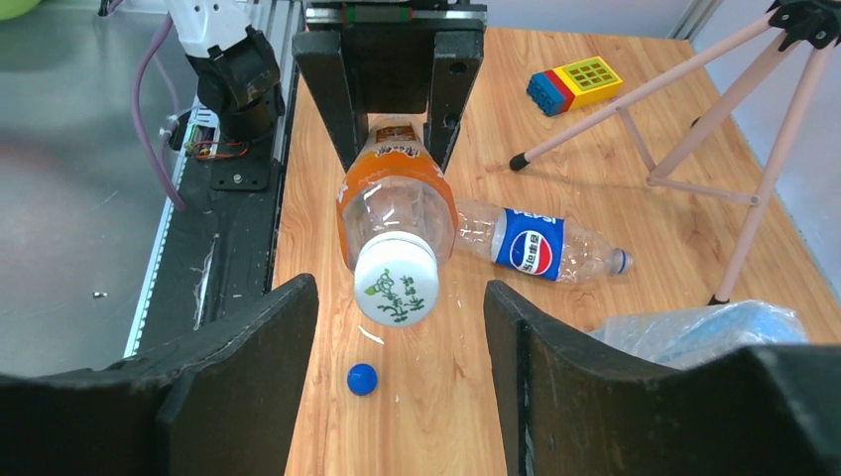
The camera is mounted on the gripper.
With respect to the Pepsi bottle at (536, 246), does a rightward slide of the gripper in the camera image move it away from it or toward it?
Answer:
toward it
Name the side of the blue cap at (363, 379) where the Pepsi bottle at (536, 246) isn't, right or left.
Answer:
left
